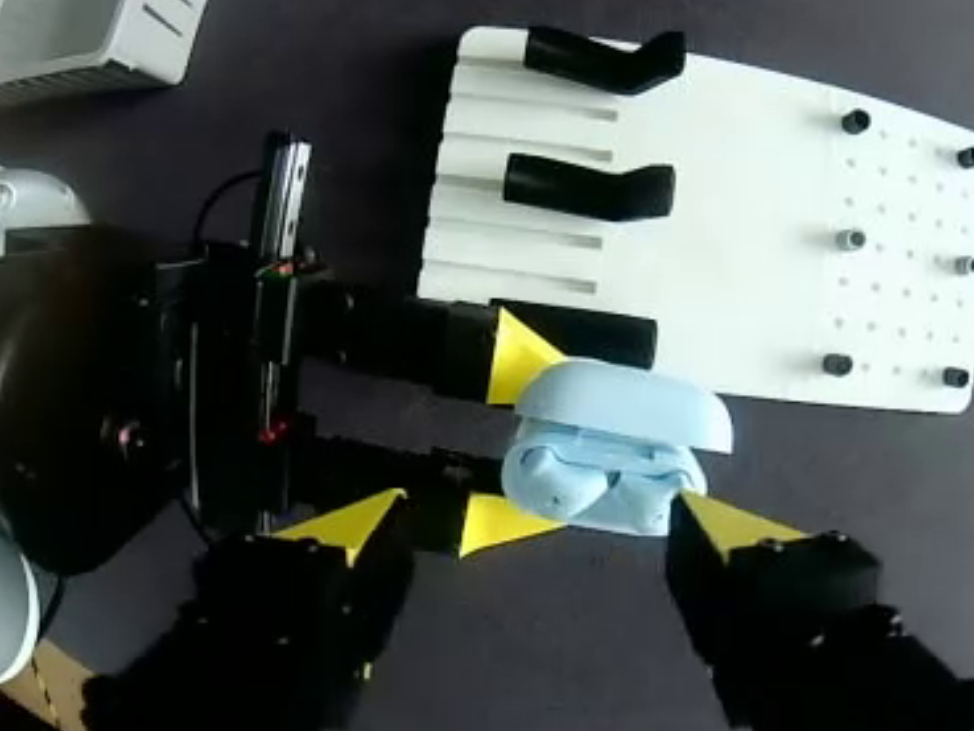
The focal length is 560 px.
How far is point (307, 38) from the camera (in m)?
0.257
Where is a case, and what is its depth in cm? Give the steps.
Location: (605, 457)
Edges: (516, 425), (703, 472)
Apparent span = √((703 − 516)² + (472 − 425)²) = 193 px
Physical span ≈ 4.6 cm
Depth = focal length × physical span ÷ apparent span = 560 × 4.6 ÷ 193 = 13.3 cm
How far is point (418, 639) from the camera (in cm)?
25.5
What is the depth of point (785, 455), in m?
0.252
